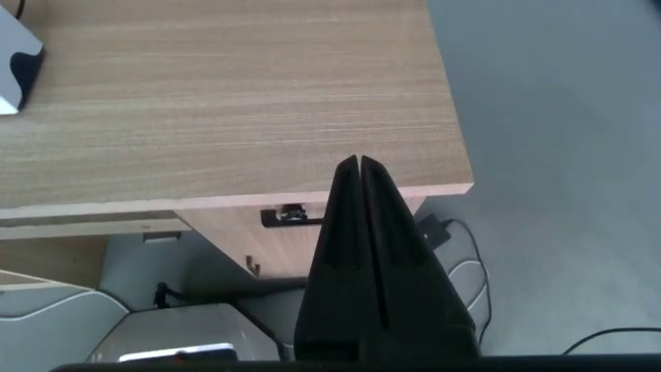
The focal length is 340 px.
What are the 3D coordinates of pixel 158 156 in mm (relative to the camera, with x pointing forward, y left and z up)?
(374, 190, 33)

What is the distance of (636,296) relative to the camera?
1.050m

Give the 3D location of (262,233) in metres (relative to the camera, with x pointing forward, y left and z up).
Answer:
(0.547, 0.108, -0.077)

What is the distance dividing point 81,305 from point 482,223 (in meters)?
1.260

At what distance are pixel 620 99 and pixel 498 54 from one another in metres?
0.515

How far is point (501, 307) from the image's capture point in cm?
101.7

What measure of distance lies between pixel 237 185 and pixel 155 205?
9.2cm

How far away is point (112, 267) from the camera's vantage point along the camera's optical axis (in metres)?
1.009

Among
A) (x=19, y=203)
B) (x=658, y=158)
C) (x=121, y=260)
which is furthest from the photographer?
(x=658, y=158)

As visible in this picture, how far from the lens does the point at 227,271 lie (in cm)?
100.8

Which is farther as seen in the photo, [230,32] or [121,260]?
[121,260]

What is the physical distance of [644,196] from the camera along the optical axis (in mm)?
1200

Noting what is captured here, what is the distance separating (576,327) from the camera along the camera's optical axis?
1005 mm

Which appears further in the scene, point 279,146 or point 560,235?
point 560,235

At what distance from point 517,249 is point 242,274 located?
2.908 feet

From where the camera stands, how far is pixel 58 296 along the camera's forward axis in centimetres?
97.0

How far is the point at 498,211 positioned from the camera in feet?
3.783

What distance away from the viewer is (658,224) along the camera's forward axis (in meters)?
1.159

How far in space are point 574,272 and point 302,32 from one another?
1142mm

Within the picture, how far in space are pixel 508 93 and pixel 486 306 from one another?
0.852 m

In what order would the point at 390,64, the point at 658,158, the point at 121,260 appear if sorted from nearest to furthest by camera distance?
the point at 390,64, the point at 121,260, the point at 658,158

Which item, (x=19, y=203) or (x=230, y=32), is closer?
(x=19, y=203)

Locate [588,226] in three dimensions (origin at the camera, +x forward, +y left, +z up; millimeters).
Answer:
(1147, -888, -141)
